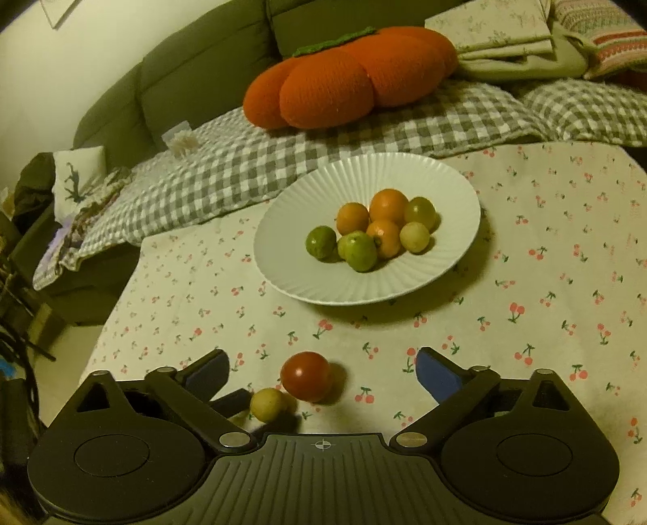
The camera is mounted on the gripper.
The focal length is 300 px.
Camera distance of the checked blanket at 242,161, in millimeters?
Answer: 436
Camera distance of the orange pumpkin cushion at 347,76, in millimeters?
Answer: 318
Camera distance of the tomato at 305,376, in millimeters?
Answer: 196
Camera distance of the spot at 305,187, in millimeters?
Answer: 339
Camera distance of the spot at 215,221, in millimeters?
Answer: 454
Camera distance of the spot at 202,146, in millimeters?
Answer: 584
